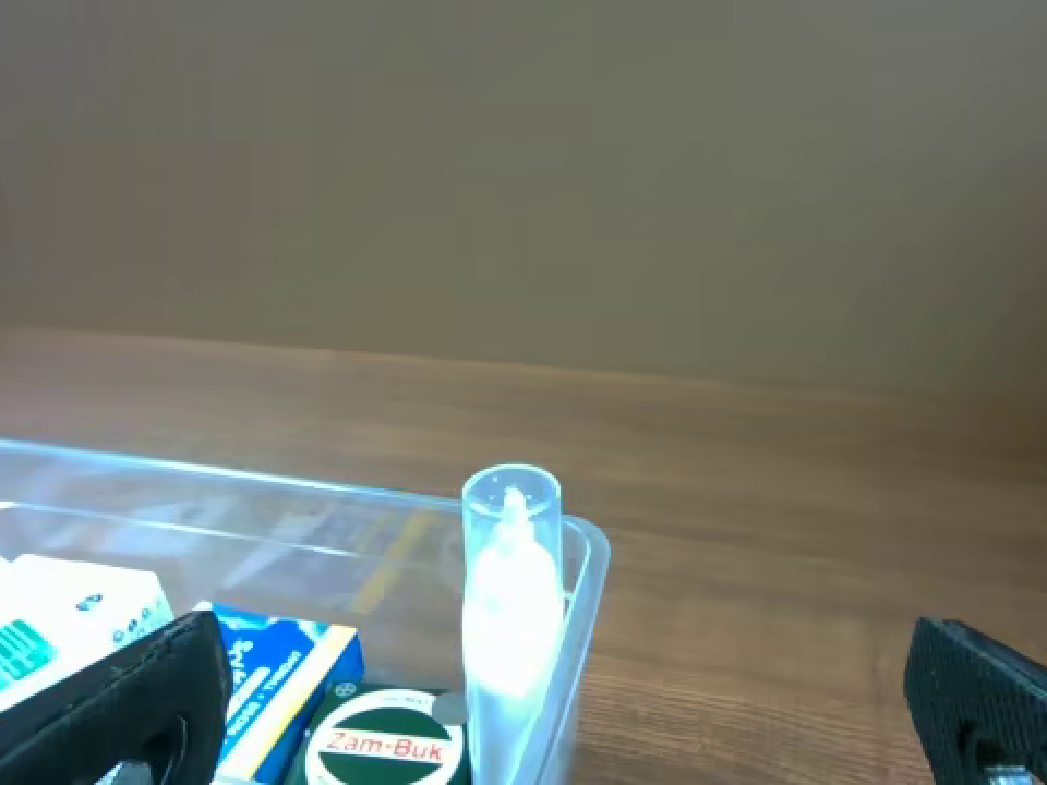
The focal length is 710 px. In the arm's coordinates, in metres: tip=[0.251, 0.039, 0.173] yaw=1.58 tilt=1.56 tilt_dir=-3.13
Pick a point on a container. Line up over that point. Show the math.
Container: pixel (323, 552)
Spot straight below the gripper: below the picture
Gap right in the picture: about -0.115 m
Gap up in the picture: about 0.177 m
Picture right, in the arm's axes = (cos(yaw), sin(yaw)) = (cos(1.58), sin(1.58)) = (-0.009, 1.000)
Picture up, in the arm's axes = (-sin(yaw), cos(yaw)) = (-1.000, -0.009)
Move = gap right * picture right + gap up * picture up = -0.115 * (-0.009, 1.000) + 0.177 * (-1.000, -0.009) = (-0.176, -0.117) m
Target = tip + move = (0.251, 0.039) + (-0.176, -0.117) = (0.075, -0.078) m
Distance to move = sqrt((-0.176)^2 + (-0.117)^2) = 0.211 m
Already lined up (within 0.02 m)? 0.211 >= 0.02, so no
